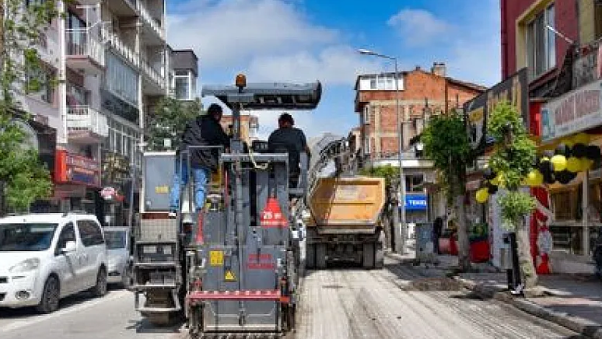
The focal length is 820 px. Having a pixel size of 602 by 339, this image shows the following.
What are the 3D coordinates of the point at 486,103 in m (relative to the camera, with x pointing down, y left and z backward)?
(-1.67, -4.70, -20.58)

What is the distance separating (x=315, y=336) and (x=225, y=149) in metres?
2.93

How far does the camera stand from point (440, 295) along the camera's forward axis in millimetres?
17059

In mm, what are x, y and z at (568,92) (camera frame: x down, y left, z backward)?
(-1501, -5253, -15889)

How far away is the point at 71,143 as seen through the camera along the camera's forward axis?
110 ft

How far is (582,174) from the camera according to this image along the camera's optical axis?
19511mm

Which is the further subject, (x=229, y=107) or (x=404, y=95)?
(x=404, y=95)

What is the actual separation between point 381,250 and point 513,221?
10.9m

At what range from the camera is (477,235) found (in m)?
27.6

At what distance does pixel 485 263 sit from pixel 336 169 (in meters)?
8.73

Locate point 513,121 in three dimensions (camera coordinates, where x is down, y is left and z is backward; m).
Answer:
(-0.91, -4.04, -15.43)

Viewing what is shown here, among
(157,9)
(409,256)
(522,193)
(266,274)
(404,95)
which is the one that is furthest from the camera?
(404,95)

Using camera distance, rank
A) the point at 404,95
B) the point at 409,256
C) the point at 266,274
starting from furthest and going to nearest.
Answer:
the point at 404,95 → the point at 409,256 → the point at 266,274

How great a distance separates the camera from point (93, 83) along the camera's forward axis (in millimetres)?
35852

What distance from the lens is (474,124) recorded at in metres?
21.3

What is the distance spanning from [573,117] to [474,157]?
6335 mm

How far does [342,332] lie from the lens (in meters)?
11.2

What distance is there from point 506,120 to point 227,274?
700 cm

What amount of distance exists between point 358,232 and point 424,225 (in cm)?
502

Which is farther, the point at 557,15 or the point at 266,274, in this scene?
the point at 557,15

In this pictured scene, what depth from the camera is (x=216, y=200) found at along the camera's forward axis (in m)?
11.7

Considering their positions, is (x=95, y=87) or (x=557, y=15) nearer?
(x=557, y=15)

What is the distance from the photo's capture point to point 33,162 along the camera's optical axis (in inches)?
759
